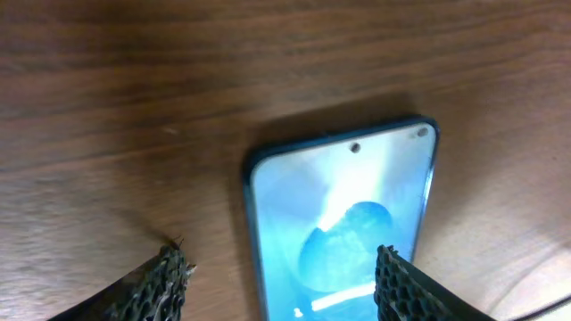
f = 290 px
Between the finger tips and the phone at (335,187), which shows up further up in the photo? The phone at (335,187)
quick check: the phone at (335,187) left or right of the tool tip Right
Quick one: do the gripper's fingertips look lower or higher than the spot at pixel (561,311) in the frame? Higher
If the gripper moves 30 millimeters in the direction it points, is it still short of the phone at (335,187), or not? No
